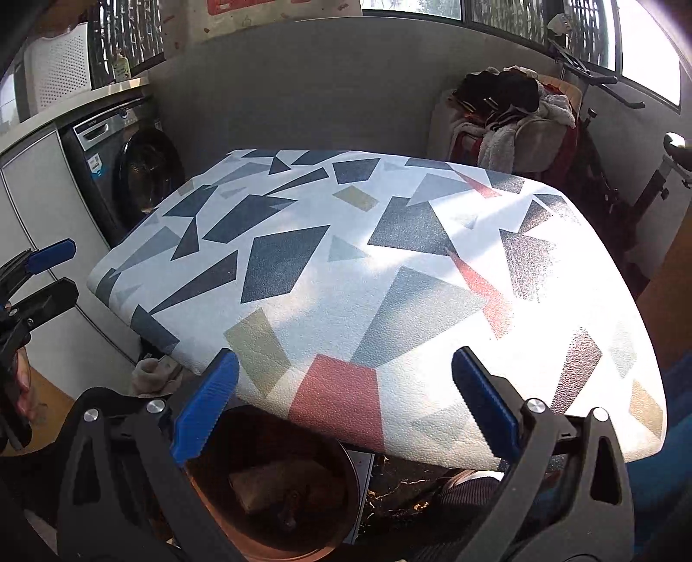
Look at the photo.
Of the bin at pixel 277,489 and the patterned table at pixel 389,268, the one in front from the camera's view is the patterned table.
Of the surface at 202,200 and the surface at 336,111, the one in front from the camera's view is the surface at 202,200.
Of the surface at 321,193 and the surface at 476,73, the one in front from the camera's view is the surface at 321,193.
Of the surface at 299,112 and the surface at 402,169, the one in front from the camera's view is the surface at 402,169.
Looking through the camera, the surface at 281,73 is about 905 mm away.
